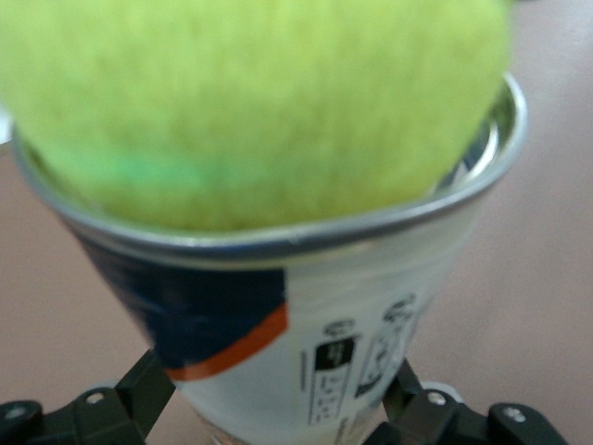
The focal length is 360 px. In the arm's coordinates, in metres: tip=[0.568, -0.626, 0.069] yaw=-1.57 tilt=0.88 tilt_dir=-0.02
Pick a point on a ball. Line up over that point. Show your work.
Ball: pixel (249, 102)
Spot straight below the gripper: (276, 362)
Error right in the picture ≈ -0.007 m
Error up in the picture ≈ 0.037 m
Picture right, in the arm's axes = (cos(yaw), sin(yaw)) = (cos(-1.57), sin(-1.57)) = (0.001, -1.000)
Picture up, in the arm's axes = (-sin(yaw), cos(yaw)) = (1.000, 0.001)
Move = error right × picture right + error up × picture up = -0.007 × (0.001, -1.000) + 0.037 × (1.000, 0.001) = (0.037, 0.007) m
Target = tip + move = (0.568, -0.626) + (0.037, 0.007) = (0.605, -0.619) m
Length of the move = √(0.037² + 0.007²) = 0.038 m
Lined up before the move (within 0.02 m)? 0.038 ≥ 0.02, so no
